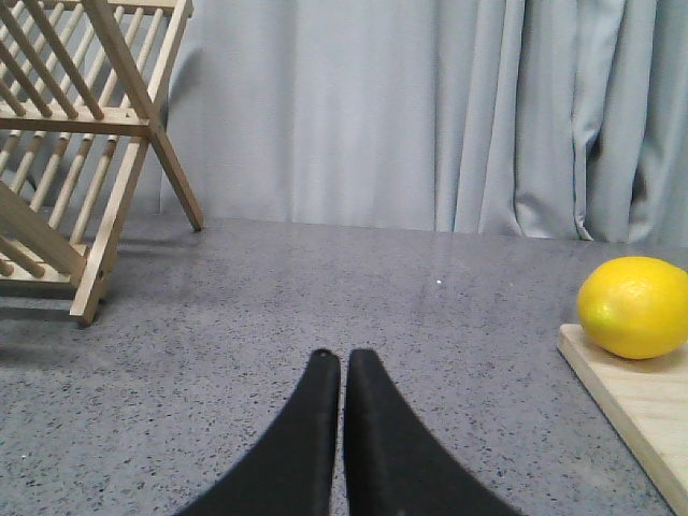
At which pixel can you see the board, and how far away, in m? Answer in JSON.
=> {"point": [635, 403], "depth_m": 0.30}
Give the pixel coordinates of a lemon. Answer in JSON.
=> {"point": [635, 306]}
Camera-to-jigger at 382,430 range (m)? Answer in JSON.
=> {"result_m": null}
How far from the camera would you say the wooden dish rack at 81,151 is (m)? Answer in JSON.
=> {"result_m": 0.49}
